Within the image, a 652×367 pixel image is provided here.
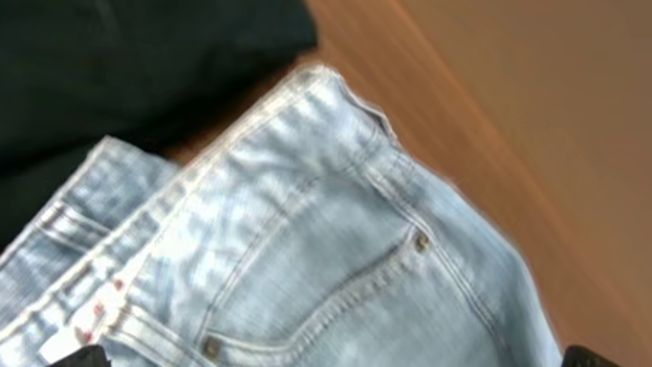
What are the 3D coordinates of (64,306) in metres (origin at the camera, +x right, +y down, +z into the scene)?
(-0.082, 0.039, 0.145)

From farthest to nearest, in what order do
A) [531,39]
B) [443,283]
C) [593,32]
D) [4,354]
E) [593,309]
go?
1. [593,309]
2. [531,39]
3. [593,32]
4. [443,283]
5. [4,354]

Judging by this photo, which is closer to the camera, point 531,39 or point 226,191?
point 226,191

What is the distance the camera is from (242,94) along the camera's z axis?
0.27m

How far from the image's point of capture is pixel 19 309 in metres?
0.15

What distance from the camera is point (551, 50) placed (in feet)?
1.15

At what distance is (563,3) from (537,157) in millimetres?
135

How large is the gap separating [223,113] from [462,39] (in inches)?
8.89

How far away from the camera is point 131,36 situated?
200 millimetres

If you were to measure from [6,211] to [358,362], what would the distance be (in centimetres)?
15.6

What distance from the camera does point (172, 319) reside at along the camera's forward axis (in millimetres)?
161

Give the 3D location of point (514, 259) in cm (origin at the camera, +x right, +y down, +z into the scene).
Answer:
(9.4, 3.8, 22.4)

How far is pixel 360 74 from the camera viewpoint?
0.33m

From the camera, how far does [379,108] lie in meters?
0.33

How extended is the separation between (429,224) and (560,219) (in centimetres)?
27.1

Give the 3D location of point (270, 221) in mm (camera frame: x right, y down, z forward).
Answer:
(-23, 16, 192)

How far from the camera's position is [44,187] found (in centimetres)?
16.5

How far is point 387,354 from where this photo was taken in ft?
0.73

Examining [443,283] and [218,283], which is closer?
[218,283]

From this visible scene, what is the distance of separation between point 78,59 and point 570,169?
1.248ft

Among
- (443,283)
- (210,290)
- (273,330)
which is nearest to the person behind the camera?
(210,290)

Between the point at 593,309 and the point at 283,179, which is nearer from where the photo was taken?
the point at 283,179

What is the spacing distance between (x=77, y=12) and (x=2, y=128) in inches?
2.43
